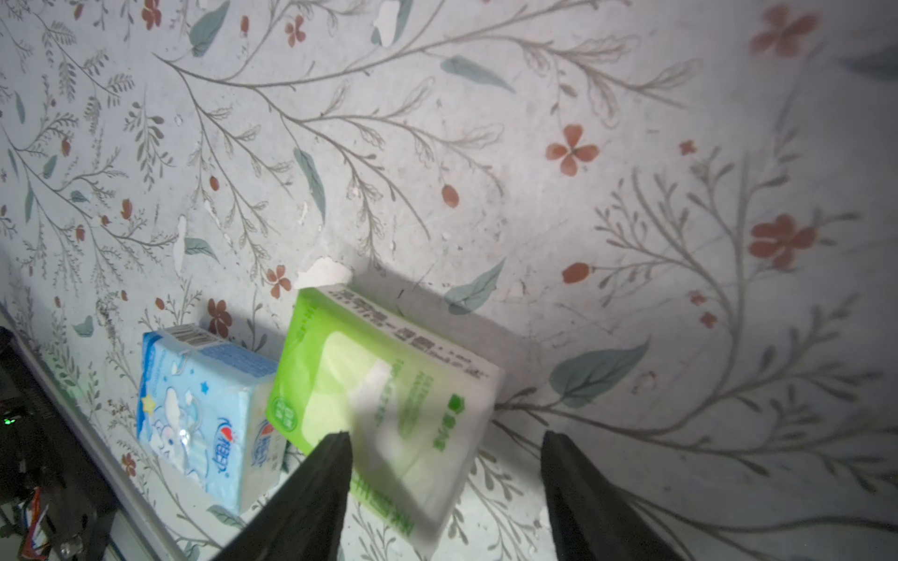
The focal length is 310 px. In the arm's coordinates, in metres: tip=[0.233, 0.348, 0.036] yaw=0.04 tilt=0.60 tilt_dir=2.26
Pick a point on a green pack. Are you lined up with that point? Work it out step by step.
Green pack: pixel (375, 378)
Spot straight below the gripper: (446, 453)
Gap right in the image ≈ -0.019 m
Gap up in the image ≈ 0.021 m
Image right, in the arm's axes = (cos(yaw), sin(yaw)) = (cos(0.04), sin(0.04)) = (0.999, 0.040)
Image up, in the arm's axes = (-sin(yaw), cos(yaw)) = (-0.040, 0.999)
Move = gap right × image right + gap up × image up = -0.019 × (0.999, 0.040) + 0.021 × (-0.040, 0.999) = (-0.020, 0.020) m
Target = tip + move = (0.233, 0.348) + (-0.020, 0.020) = (0.213, 0.368) m
Distance to move = √((-0.020)² + 0.020²) = 0.028 m
Lined up (within 0.02 m)? 0.028 ≥ 0.02, so no
